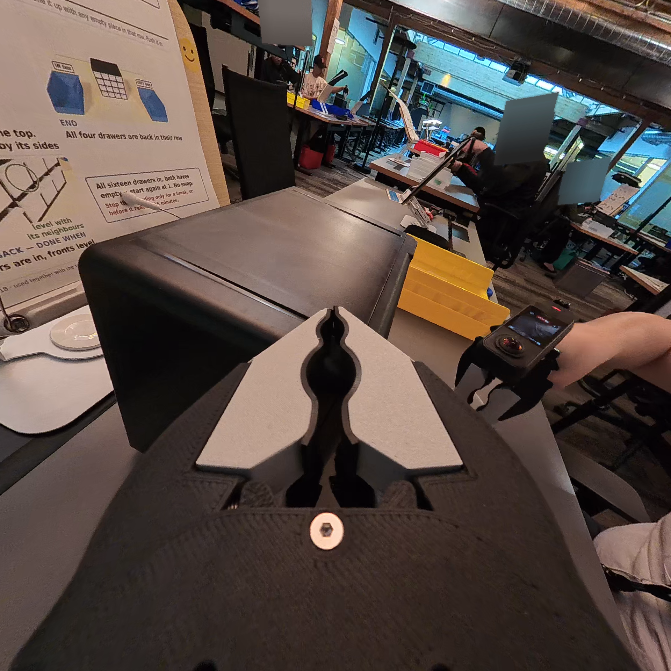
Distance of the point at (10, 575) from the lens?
7.6 inches.
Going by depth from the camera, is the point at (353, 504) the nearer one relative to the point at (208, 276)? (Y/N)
N.
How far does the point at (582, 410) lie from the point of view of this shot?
33.5 inches.
